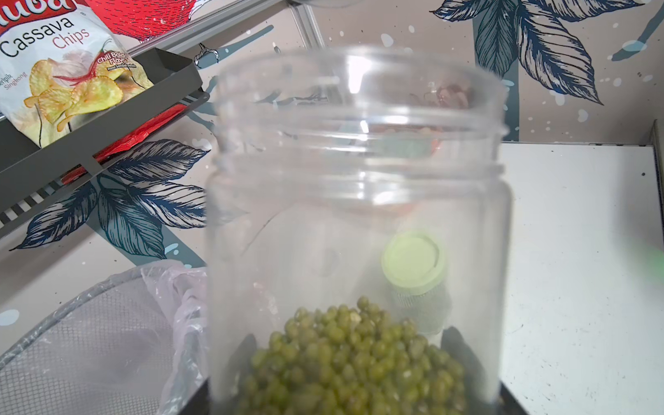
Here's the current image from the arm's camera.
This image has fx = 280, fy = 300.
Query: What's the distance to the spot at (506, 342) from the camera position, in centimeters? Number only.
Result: 35.3
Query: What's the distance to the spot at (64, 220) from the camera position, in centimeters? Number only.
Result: 49.1
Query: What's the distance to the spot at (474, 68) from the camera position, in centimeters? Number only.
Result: 58.9
